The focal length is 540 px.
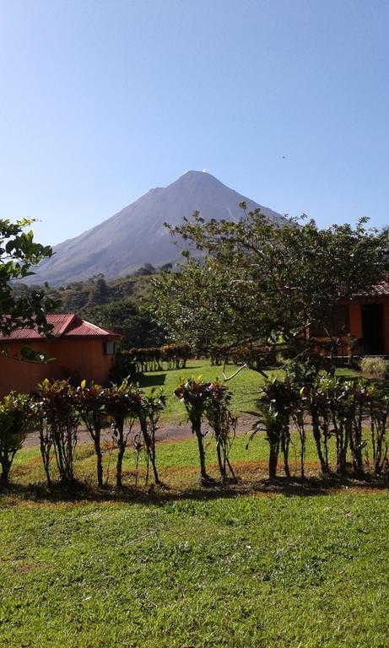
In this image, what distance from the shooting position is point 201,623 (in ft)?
10.0

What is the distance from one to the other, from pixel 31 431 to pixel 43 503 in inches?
329

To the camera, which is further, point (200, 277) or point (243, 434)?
point (200, 277)

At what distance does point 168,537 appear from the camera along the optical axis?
450 cm

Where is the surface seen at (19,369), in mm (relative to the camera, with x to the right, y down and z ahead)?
(-5823, 1533, 17906)

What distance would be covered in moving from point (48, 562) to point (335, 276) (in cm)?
995

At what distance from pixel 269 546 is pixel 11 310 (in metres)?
2.79

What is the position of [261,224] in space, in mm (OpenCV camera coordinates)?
(1674, -2489, 13484)

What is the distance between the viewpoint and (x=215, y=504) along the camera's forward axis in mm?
5551

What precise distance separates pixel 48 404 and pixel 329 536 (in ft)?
12.3

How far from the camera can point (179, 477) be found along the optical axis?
7086mm

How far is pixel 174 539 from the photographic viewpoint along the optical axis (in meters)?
4.45

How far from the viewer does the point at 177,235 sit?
15359 millimetres

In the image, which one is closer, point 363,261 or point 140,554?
point 140,554

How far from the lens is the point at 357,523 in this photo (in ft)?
15.2

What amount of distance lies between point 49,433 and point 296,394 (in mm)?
3319

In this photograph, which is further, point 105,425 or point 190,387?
point 105,425

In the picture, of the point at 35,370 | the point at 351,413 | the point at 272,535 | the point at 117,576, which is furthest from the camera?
the point at 35,370

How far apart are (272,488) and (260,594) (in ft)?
9.44

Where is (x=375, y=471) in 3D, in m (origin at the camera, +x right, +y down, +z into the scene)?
(2.22, 1.80, 6.56)

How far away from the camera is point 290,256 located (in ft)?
41.0

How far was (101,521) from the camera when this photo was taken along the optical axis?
203 inches

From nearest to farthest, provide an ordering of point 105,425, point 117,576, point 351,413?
point 117,576
point 351,413
point 105,425
